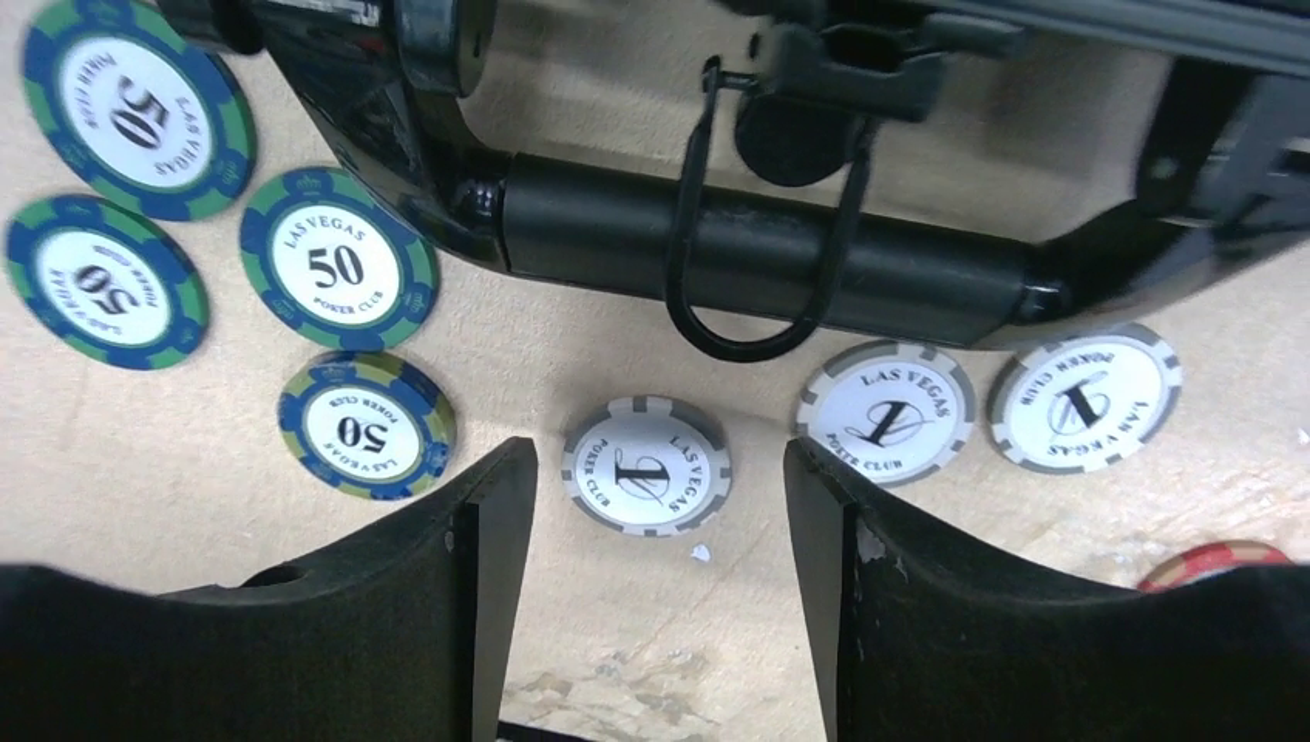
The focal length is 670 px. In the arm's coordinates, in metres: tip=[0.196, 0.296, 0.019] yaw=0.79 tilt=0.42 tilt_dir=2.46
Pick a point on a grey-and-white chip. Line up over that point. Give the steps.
Grey-and-white chip: at (644, 466)
Where the gripper would land: (661, 441)
Error right in the image ≈ -0.004 m
Error up in the image ≈ -0.008 m
Image right, in the arm's axes = (cos(yaw), sin(yaw)) = (cos(0.79), sin(0.79)) = (0.704, 0.710)
Image up, in the arm's axes = (-sin(yaw), cos(yaw)) = (-0.710, 0.704)
Move = error right · image right + error up · image up = -0.004 · (0.704, 0.710) + (-0.008) · (-0.710, 0.704) = (0.003, -0.008) m
Goal = tip + move = (0.196, 0.296) + (0.003, -0.008) = (0.199, 0.288) m
Distance to move = √(0.003² + (-0.008)²) = 0.009 m
Lined up before moving (within 0.02 m)? 0.009 < 0.02, so yes
